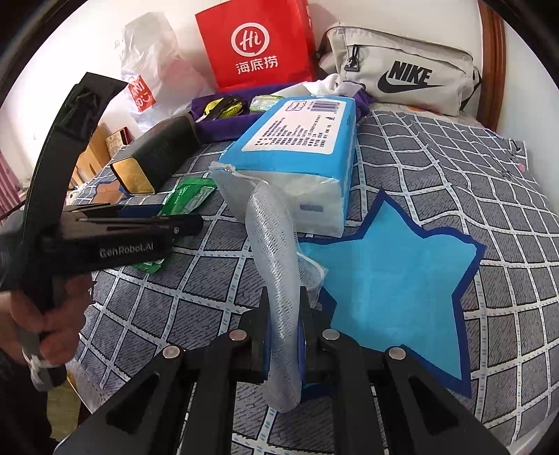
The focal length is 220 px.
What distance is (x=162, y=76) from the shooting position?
1.039ft

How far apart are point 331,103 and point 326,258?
151mm

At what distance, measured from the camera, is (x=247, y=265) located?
14.5 cm

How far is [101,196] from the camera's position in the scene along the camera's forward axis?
286 millimetres

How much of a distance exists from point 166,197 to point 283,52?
37.1cm

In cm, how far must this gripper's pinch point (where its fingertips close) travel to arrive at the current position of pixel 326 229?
5.5

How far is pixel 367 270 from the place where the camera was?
0.421 feet

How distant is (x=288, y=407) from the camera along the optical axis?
0.084 m

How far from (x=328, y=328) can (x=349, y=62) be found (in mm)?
463

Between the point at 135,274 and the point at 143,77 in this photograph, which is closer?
the point at 135,274

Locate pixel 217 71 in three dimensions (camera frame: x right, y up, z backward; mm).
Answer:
(-155, 391, -375)

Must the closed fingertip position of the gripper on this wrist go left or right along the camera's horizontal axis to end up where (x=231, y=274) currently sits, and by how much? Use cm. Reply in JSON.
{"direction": "left", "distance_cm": 3.7}

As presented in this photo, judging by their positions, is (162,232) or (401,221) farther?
(401,221)

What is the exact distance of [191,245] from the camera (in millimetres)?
168

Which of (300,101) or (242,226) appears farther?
(300,101)

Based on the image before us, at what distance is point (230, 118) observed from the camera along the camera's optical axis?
0.849 feet

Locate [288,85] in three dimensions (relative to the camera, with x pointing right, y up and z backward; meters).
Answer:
(0.009, 0.317, -0.367)

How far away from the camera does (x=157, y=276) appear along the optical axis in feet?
0.506

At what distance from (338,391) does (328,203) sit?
0.103 metres

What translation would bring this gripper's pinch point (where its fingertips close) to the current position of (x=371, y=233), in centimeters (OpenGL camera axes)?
(6.2, 4.0, -1.7)

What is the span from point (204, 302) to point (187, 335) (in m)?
0.027

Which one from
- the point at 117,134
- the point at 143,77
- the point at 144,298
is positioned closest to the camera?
the point at 144,298

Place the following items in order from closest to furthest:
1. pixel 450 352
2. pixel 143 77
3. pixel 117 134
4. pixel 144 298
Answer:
pixel 450 352, pixel 144 298, pixel 143 77, pixel 117 134

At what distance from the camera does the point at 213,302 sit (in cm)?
13.3

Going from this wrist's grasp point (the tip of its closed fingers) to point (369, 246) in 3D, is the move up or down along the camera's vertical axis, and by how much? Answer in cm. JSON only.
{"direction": "up", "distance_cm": 3.1}

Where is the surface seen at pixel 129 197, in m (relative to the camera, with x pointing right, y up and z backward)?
(-0.227, 0.059, -0.252)

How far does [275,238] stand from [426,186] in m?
0.155
